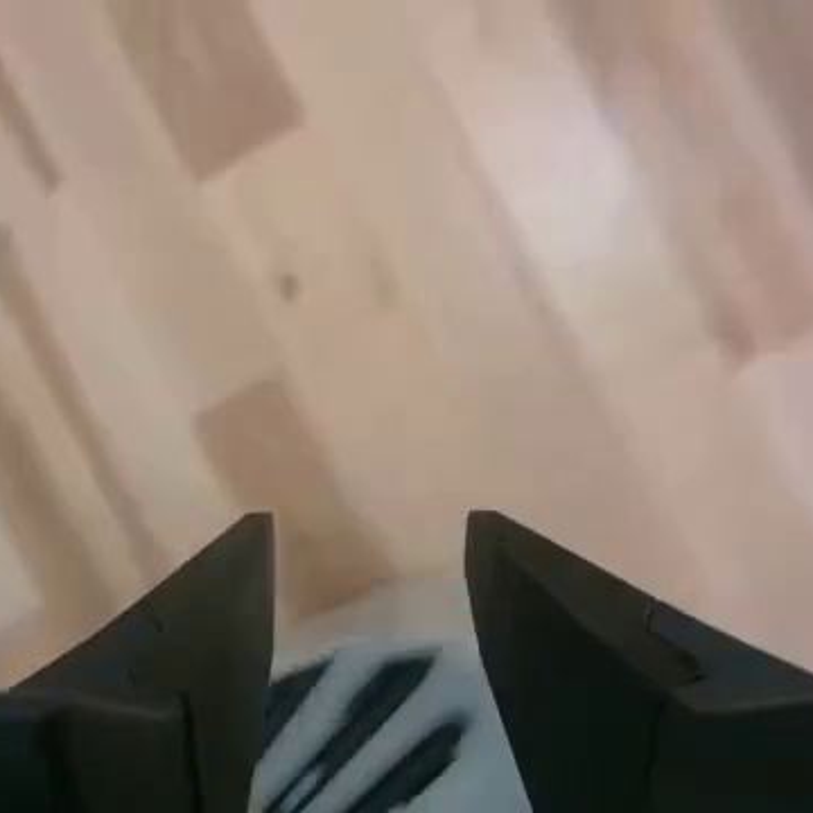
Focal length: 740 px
What is the distance between the camera and the pens @ (344, 701)? Round it. 0.27 m
